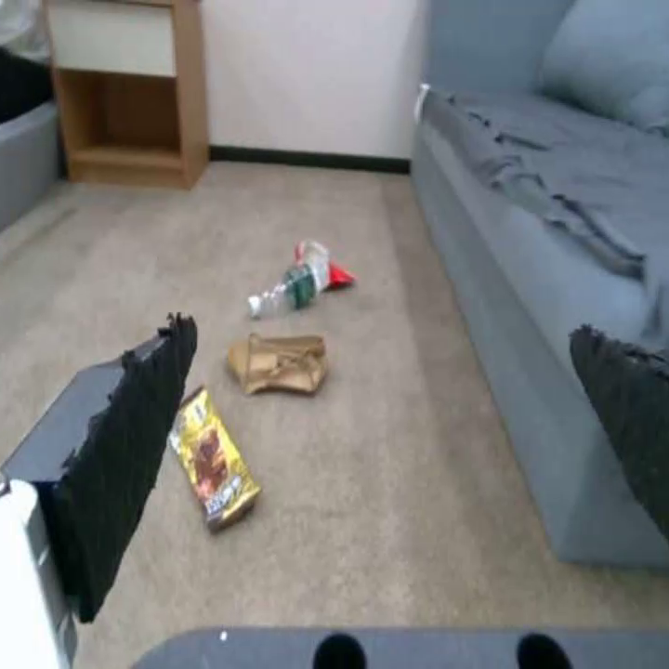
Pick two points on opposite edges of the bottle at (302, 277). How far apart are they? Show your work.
True size ~ 20.7 cm
Endpoints: (260, 318), (328, 253)
Apparent size = sqrt((328 - 260)**2 + (318 - 253)**2) = 94 px
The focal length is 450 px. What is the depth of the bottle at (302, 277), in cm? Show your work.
Depth = focal length * true size / apparent size = 450 * 20.7 / 94 = 99.1 cm
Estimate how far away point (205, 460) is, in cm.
66.0
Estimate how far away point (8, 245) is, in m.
1.14
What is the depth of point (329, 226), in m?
1.39
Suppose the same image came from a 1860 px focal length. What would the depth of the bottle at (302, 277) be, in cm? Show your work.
Depth = focal length * true size / apparent size = 1860 * 20.7 / 94 = 409.6 cm
